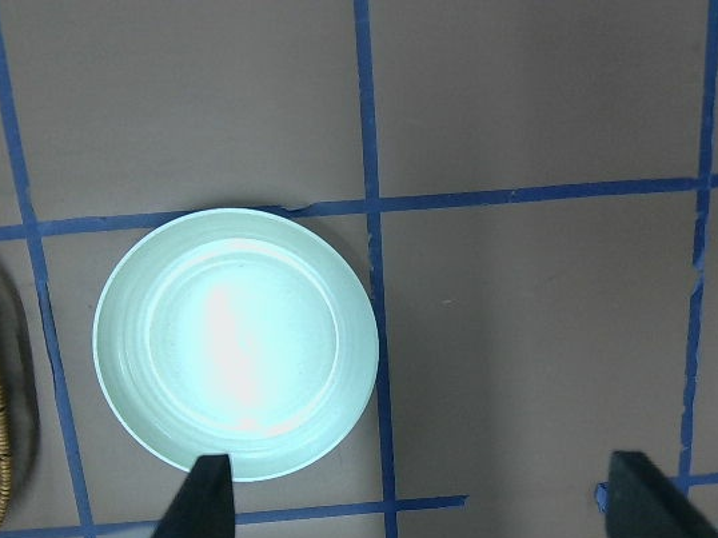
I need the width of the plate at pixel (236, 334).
I'd put it at 0.197 m.

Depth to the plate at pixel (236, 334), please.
0.452 m or so.

